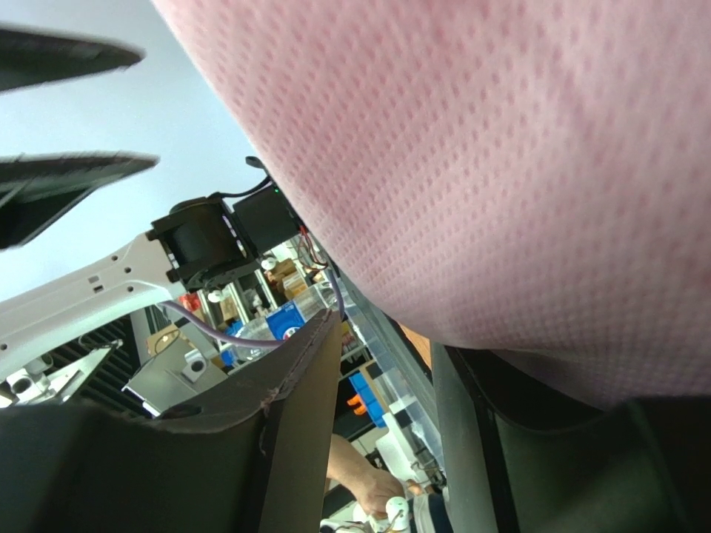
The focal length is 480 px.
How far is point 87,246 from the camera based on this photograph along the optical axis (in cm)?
81.8

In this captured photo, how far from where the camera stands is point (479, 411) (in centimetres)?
7.4

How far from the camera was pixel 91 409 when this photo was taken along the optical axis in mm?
36

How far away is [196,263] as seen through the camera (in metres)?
0.478

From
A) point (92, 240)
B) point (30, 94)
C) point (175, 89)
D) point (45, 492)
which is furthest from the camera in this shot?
point (92, 240)

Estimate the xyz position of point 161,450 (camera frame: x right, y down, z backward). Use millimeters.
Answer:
(-18, 17, -44)

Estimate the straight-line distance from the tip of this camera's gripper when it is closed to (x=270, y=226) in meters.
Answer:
0.381

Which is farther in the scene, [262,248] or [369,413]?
[369,413]

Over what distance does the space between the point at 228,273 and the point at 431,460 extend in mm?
711

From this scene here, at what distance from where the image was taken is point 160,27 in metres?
0.653

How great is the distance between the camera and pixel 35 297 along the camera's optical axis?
0.446 metres

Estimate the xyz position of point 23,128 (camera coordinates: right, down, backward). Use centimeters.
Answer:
(-44.5, -18.6, -66.6)

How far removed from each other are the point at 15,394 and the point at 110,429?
1043 mm

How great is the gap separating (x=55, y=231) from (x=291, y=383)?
0.831m

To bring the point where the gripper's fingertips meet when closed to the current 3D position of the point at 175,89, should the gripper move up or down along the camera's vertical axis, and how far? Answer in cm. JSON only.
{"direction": "up", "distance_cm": 27.5}

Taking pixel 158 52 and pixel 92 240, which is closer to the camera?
pixel 158 52

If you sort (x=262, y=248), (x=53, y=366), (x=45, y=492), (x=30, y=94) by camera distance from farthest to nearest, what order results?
(x=53, y=366) > (x=30, y=94) > (x=262, y=248) > (x=45, y=492)

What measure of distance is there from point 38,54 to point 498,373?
0.161 meters

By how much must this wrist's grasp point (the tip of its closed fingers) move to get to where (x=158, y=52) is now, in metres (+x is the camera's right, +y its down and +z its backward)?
(-0.279, -0.311, -0.522)

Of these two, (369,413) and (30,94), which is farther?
(369,413)

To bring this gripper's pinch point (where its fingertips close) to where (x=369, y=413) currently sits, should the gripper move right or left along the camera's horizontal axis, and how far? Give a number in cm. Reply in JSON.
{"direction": "right", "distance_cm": 11.3}

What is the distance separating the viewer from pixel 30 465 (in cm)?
3.3

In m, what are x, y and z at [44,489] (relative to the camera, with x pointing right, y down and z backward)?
(-0.020, 0.014, -0.032)

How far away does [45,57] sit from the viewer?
0.152m

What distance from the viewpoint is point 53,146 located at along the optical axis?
0.696 meters

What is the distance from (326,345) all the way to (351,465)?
40.95 inches

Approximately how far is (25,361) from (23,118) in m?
0.378
